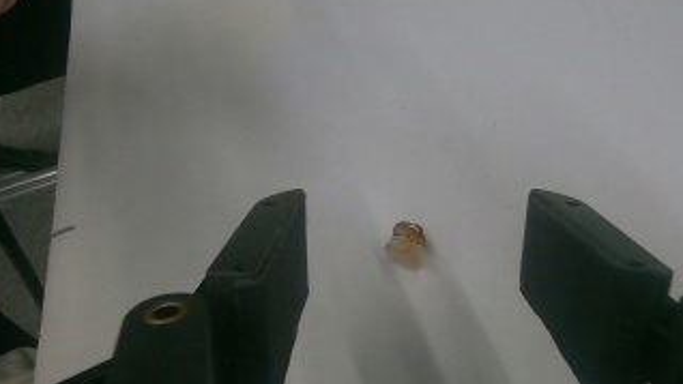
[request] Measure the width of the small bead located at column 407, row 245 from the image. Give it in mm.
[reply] 12 mm
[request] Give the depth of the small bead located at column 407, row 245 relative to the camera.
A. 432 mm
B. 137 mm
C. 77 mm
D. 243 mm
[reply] B.
